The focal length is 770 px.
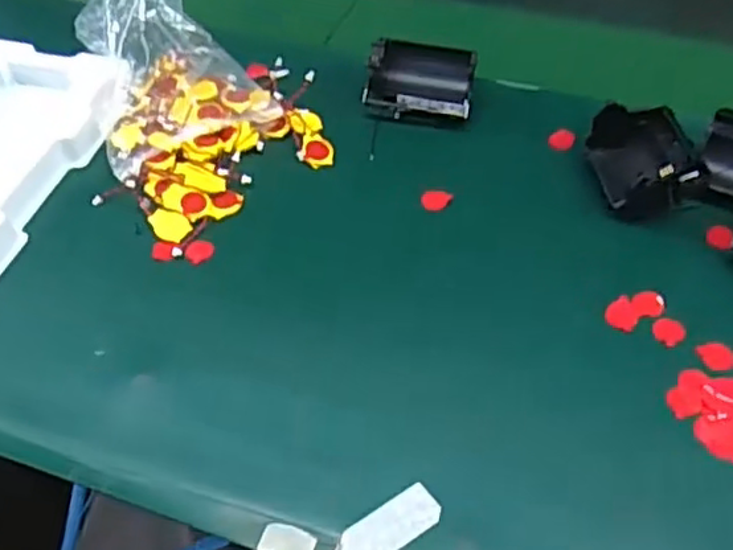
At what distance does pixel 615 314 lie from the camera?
0.414 metres

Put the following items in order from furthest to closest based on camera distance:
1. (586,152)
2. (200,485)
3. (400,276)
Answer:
(586,152) > (400,276) > (200,485)

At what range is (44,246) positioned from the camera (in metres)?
0.455

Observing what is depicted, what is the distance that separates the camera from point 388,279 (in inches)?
16.84

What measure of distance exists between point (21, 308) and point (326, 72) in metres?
0.249

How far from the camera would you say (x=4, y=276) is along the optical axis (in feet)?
1.431

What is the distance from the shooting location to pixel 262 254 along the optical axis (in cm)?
44.6

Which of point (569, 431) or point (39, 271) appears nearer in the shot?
point (569, 431)

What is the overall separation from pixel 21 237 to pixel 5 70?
158 mm

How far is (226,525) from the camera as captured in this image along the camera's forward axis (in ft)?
1.130

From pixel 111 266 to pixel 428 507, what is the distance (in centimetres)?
22.8

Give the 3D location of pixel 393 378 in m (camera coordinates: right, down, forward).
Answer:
(0.014, 0.053, 0.388)

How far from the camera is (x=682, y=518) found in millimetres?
344

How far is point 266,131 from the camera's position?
508 millimetres

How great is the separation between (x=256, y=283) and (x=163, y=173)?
0.102m

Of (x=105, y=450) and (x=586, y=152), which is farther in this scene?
(x=586, y=152)

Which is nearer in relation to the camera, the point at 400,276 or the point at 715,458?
the point at 715,458

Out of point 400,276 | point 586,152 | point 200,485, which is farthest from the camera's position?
point 586,152

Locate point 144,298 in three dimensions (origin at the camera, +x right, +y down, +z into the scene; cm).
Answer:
(-12.4, 1.3, 43.0)

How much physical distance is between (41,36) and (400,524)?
53.5 cm

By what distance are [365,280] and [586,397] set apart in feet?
0.436

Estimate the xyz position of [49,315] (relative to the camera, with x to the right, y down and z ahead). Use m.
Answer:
(-0.173, 0.022, 0.420)

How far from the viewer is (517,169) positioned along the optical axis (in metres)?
0.493
